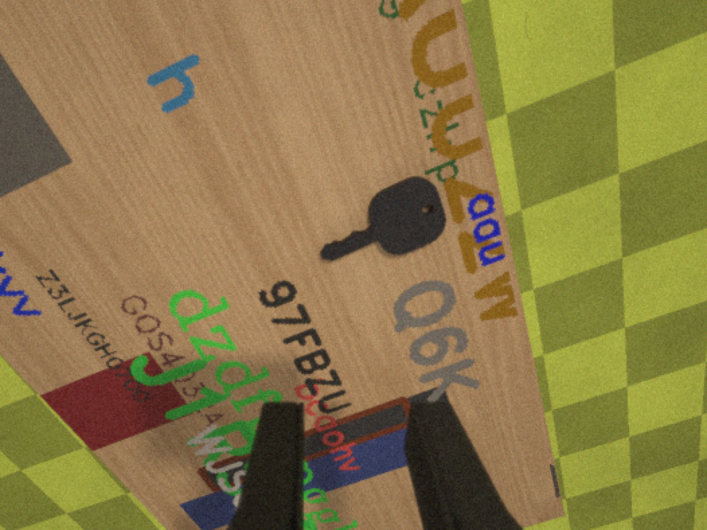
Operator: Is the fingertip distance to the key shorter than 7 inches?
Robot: yes
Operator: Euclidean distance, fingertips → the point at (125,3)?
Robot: 5.2 inches away.
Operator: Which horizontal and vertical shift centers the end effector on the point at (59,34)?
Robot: Move the gripper 3.2 inches to the left and 2.8 inches up.
